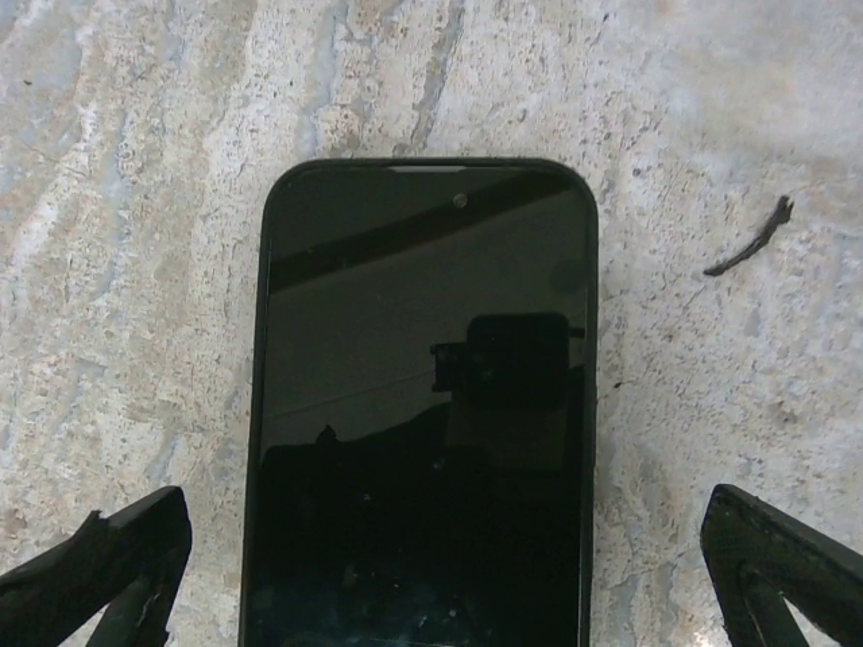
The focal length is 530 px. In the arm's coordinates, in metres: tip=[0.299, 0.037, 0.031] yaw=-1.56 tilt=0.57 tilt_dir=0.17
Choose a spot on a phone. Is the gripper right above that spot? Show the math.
Phone: at (424, 438)
Where the gripper would land: (455, 497)
Offset right in the image: about -0.007 m
Offset up in the image: about 0.013 m
Image right, in the arm's axes = (cos(yaw), sin(yaw)) = (cos(-1.56), sin(-1.56)) = (0.011, -1.000)
Image up, in the arm's axes = (-sin(yaw), cos(yaw)) = (1.000, 0.011)
Move = offset right * image right + offset up * image up = -0.007 * (0.011, -1.000) + 0.013 * (1.000, 0.011) = (0.013, 0.007) m
New position = tip + move = (0.299, 0.037) + (0.013, 0.007) = (0.312, 0.044) m
Length of the move = sqrt(0.013^2 + 0.007^2) = 0.015 m
Lined up (within 0.02 m)? 0.015 < 0.02, so yes
